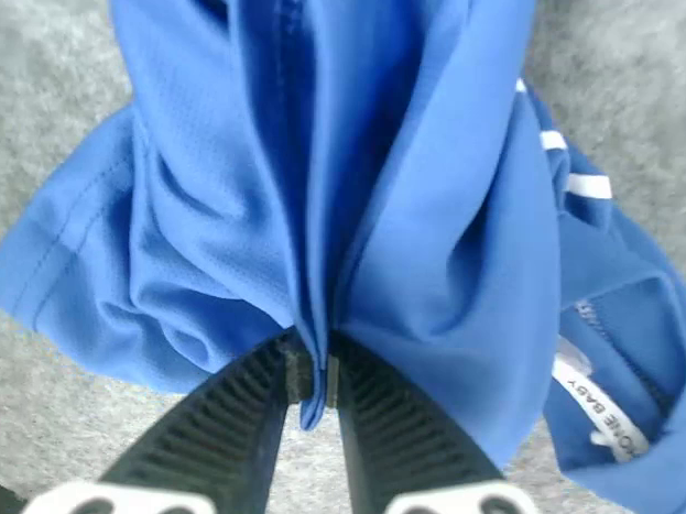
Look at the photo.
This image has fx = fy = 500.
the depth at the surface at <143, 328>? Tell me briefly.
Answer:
The depth is 158 millimetres.
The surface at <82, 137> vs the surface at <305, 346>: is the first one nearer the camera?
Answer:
No.
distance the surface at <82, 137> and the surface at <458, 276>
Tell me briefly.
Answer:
About 116 millimetres apart.
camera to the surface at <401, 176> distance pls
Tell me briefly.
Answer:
About 104 millimetres.
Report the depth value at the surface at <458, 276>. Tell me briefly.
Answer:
117 millimetres or so.
